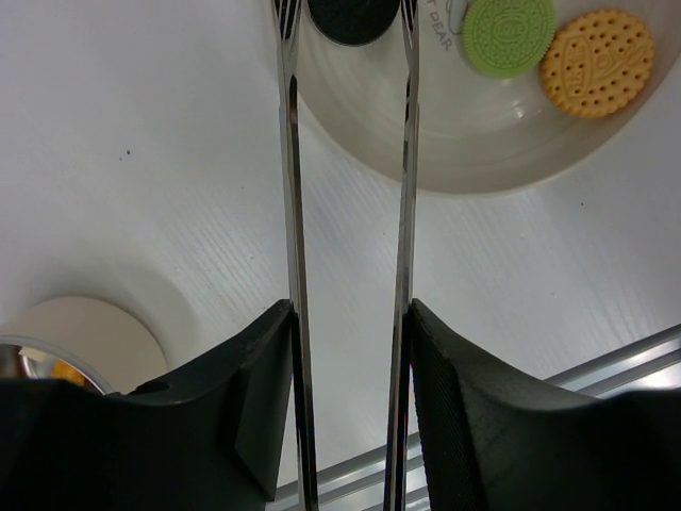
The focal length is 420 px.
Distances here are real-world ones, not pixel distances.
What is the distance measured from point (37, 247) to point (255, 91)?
183 millimetres

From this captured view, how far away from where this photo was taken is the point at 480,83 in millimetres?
218

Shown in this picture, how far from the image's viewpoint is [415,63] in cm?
21.7

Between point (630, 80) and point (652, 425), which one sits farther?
point (630, 80)

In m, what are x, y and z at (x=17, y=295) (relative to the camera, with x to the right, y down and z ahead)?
(-0.230, 0.027, 0.288)

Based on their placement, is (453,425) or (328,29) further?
(328,29)

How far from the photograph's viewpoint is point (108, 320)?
0.266 m

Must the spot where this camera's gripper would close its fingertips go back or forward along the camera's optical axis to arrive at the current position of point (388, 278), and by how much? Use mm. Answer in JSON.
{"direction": "forward", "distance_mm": 115}

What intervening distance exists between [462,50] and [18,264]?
31.1cm

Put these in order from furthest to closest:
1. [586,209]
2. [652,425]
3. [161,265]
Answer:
[161,265], [586,209], [652,425]

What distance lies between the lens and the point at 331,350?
0.286m

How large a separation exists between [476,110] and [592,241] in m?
0.107

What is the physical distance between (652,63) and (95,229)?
0.323m

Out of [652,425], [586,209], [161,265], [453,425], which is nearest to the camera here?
[652,425]

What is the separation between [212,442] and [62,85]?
0.842ft

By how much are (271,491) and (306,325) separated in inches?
6.53

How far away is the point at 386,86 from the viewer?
0.222 m

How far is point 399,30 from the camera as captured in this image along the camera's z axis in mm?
212

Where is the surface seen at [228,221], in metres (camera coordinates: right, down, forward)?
(-0.073, -0.021, 0.259)

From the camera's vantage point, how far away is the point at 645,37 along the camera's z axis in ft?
0.620

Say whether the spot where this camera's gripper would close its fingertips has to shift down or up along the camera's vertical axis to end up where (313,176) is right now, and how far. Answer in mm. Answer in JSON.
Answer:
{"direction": "up", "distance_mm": 66}

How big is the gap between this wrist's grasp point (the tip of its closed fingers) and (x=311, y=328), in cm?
13.7

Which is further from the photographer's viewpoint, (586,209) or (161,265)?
(161,265)

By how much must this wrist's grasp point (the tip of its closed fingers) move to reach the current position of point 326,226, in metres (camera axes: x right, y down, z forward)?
(-0.013, -0.038, 0.106)

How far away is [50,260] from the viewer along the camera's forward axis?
27.7 centimetres

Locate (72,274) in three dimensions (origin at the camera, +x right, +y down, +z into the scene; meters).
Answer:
(-0.185, 0.012, 0.279)

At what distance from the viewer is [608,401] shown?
0.038 meters
